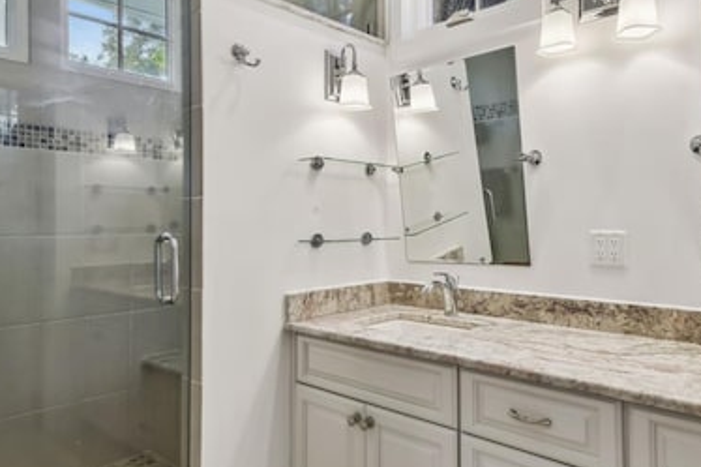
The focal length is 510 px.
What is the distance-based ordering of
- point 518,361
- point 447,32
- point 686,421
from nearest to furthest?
point 686,421 < point 518,361 < point 447,32

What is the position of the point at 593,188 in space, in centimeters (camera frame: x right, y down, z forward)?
(87, -16, 171)

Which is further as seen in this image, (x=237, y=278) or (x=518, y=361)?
(x=237, y=278)

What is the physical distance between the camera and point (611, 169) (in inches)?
65.3

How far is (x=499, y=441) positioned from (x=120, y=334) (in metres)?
1.75

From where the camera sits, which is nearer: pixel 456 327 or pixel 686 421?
pixel 686 421

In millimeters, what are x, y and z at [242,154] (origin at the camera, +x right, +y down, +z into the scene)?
(-376, -289, 1907)

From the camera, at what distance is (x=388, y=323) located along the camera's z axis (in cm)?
206

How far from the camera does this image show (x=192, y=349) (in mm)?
1861

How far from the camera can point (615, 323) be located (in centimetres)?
165

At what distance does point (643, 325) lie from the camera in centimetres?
158

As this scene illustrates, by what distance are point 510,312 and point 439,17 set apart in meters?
1.37

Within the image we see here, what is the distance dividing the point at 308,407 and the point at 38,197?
4.74ft

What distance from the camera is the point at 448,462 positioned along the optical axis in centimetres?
148

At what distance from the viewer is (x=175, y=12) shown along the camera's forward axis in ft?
6.36

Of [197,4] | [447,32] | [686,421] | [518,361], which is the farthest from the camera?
[447,32]

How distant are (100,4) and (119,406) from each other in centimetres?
170

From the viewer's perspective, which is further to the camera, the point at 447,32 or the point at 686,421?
the point at 447,32

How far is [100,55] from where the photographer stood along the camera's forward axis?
2342 mm

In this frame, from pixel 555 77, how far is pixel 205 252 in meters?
1.41

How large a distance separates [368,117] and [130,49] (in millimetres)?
1057

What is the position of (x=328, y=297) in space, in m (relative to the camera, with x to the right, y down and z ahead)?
(-0.08, 0.26, 2.17)

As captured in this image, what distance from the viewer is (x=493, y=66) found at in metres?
2.00
